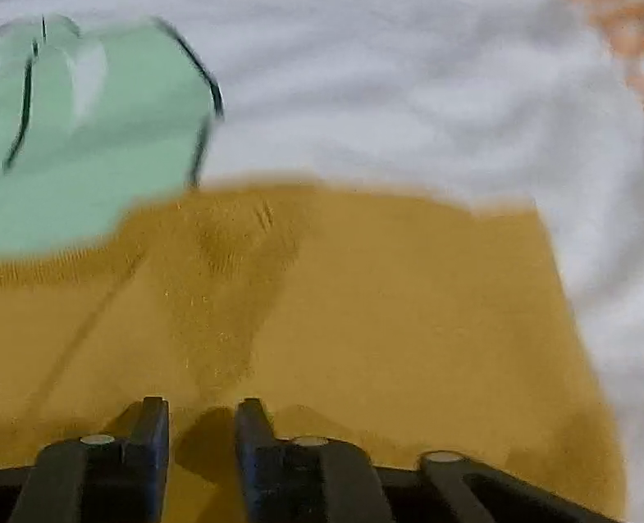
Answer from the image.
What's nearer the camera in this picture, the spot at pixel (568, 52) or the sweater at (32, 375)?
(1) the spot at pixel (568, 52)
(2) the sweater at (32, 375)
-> (2) the sweater at (32, 375)
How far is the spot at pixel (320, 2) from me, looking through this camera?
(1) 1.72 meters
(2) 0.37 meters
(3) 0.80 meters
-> (2) 0.37 meters
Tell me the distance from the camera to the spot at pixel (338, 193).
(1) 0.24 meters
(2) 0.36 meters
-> (1) 0.24 meters
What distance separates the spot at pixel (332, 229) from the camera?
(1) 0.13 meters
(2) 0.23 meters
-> (2) 0.23 meters
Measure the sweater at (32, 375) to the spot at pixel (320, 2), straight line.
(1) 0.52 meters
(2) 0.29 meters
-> (2) 0.29 meters
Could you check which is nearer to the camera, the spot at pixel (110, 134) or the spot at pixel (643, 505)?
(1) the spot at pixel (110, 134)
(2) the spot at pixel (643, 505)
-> (2) the spot at pixel (643, 505)
